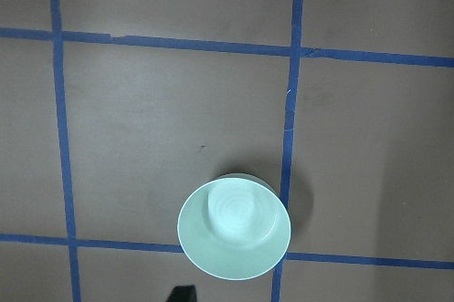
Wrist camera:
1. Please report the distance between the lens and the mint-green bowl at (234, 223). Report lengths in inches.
roughly 19.2in
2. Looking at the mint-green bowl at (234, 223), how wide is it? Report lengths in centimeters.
roughly 11.5cm
